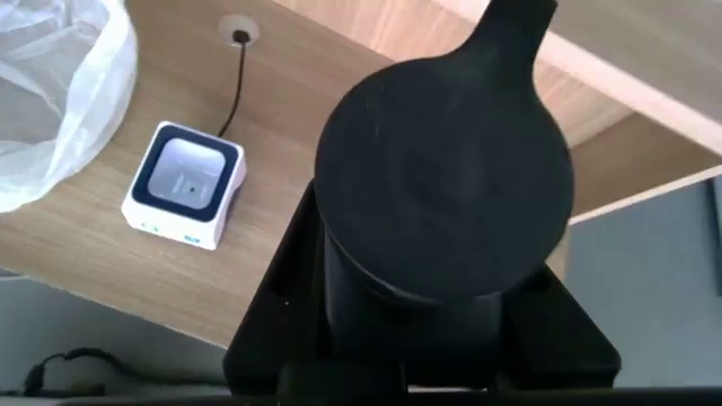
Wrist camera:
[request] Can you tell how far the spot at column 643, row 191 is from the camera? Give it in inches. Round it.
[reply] 18 in
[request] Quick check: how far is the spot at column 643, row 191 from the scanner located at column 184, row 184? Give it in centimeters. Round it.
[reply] 55 cm
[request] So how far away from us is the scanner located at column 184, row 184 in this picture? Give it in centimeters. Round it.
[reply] 39 cm
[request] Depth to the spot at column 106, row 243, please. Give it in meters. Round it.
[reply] 0.39 m
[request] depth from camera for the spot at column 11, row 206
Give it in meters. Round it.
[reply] 0.37 m
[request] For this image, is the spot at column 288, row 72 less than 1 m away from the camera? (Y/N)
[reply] Y
